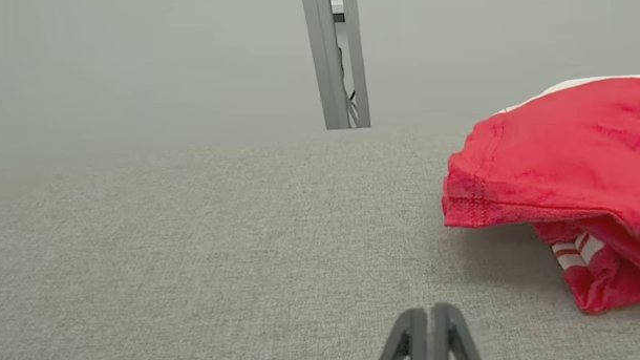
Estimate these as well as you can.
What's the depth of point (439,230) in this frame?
Roughly 29.0 cm.
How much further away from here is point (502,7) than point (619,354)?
Roughly 47.0 cm.
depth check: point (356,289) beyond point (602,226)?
Yes.
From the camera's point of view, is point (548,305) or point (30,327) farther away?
Point (30,327).
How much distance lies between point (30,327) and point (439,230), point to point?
Roughly 21.6 cm.
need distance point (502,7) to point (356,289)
Roughly 54.1 cm.
